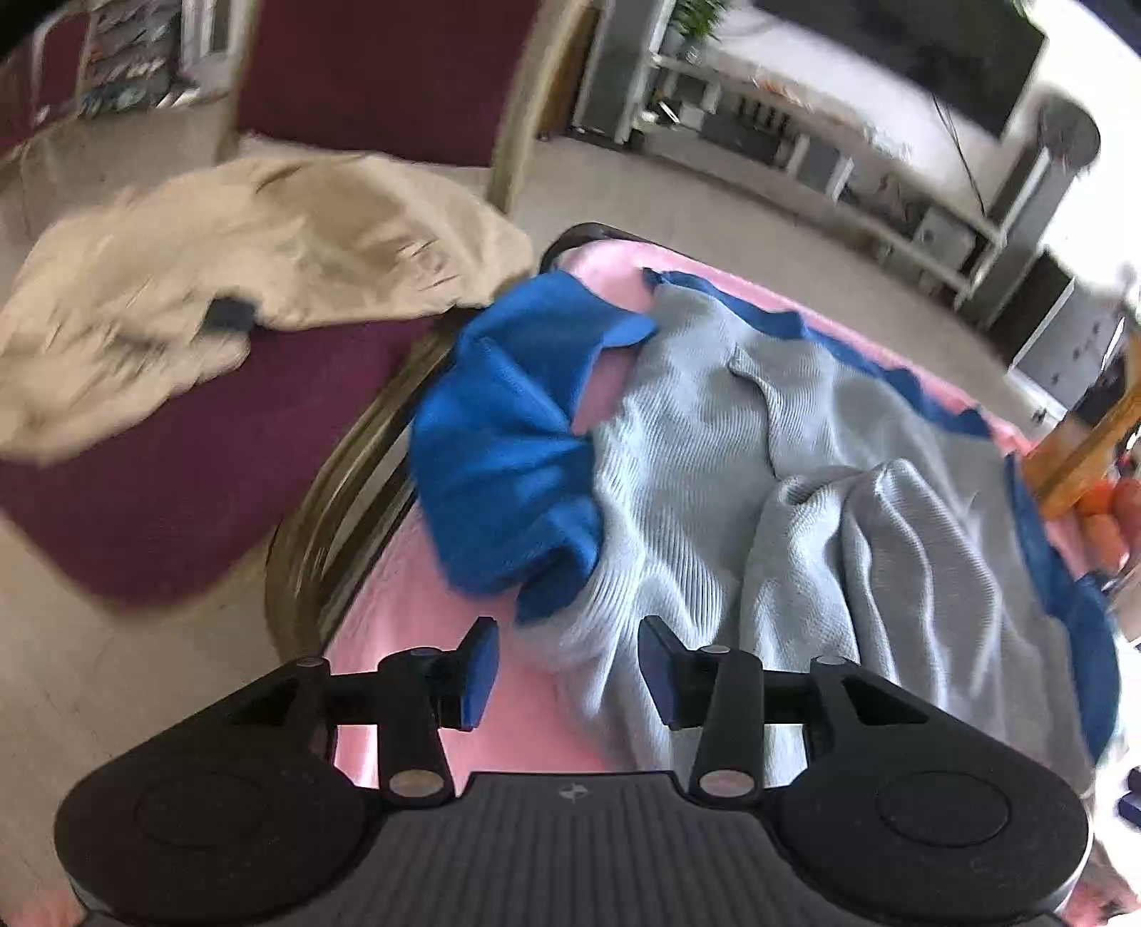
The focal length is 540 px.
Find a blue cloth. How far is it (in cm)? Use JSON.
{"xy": [500, 471], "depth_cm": 24.9}
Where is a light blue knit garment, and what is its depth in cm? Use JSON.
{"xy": [782, 510], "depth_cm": 29.4}
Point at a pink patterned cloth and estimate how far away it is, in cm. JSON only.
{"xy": [406, 606], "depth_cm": 23.2}
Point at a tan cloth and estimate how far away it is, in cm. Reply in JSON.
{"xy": [322, 239], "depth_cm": 29.0}
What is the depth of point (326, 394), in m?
0.240
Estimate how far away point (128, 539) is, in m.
0.168
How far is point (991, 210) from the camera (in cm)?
154.5
